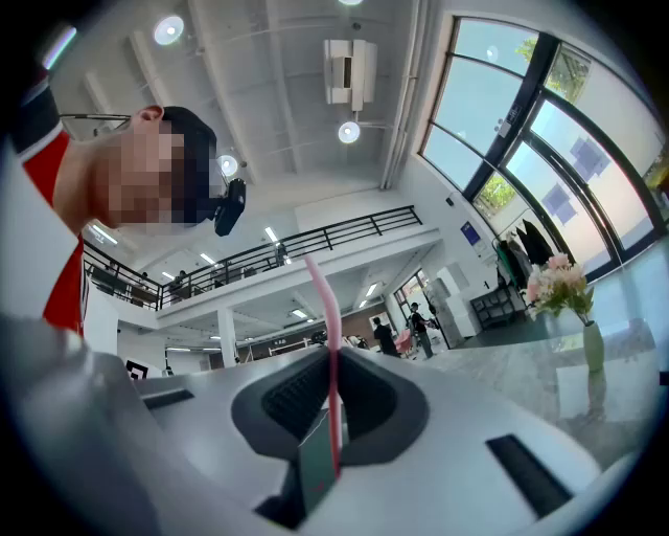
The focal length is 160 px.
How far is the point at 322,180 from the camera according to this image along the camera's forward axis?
4.77m

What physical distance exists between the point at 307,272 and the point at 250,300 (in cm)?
141.2

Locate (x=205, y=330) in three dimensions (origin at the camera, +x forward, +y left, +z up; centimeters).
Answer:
(463.7, 485.6, -230.3)

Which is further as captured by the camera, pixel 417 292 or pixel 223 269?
pixel 417 292

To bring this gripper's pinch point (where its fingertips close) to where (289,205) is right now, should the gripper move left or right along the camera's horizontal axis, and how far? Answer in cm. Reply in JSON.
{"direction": "left", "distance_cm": 142.3}

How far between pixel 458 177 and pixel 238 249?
7880 millimetres

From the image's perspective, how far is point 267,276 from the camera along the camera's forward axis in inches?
126.07

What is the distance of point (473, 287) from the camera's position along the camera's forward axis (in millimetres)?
3045

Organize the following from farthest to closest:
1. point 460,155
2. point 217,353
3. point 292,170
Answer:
point 217,353 > point 292,170 > point 460,155

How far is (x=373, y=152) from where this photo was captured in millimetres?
4598

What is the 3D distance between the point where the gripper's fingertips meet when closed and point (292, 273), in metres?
3.32

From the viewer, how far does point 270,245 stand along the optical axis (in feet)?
12.48

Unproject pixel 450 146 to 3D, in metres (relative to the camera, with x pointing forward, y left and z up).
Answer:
(2.627, -2.630, 2.828)

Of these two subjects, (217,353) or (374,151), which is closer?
(374,151)

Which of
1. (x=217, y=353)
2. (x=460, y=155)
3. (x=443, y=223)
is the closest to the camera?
(x=460, y=155)

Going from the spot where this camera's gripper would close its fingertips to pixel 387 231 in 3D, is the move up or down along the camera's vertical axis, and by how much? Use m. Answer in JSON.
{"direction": "up", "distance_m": 1.016}

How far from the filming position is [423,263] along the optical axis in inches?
186.88

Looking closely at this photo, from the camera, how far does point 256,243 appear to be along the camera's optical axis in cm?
623.9

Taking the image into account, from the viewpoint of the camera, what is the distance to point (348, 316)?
7191 mm

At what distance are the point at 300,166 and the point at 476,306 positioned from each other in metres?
6.25

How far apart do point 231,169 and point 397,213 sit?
459.5 cm

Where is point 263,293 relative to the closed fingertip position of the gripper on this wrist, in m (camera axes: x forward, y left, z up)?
(3.023, 1.518, -0.483)

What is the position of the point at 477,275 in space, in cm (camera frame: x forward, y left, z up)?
(286.9, -318.6, -17.3)

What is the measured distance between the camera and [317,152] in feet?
14.12

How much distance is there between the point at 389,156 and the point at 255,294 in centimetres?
500.4

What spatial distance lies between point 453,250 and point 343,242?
278.8 centimetres
